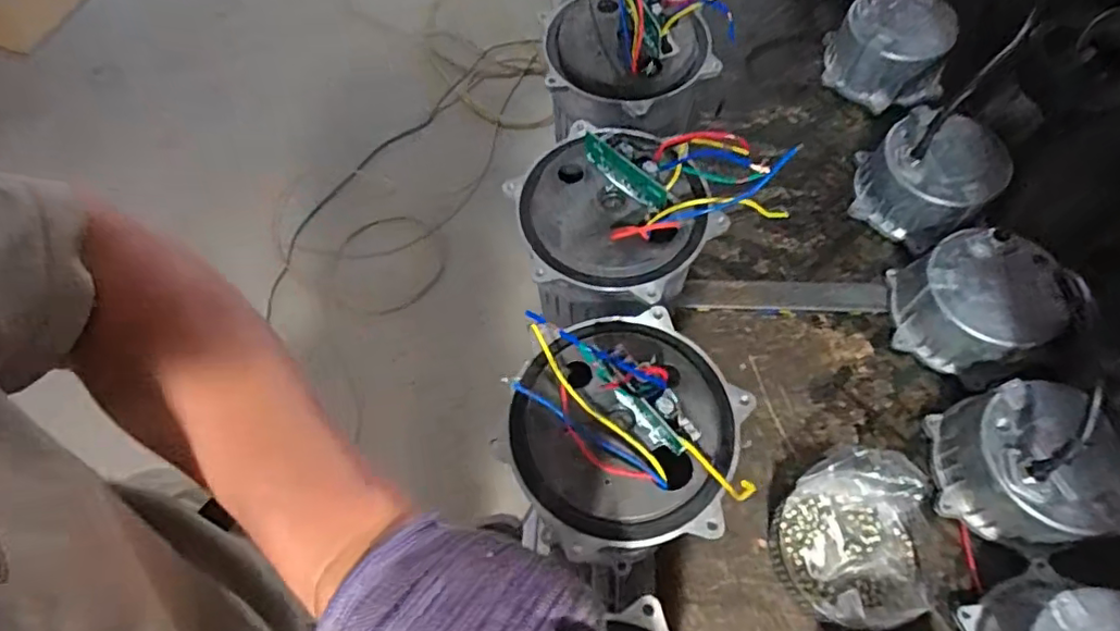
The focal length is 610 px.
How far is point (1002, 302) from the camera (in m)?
0.591
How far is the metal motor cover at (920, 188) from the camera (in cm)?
70.7
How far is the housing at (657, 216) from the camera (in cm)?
47.2
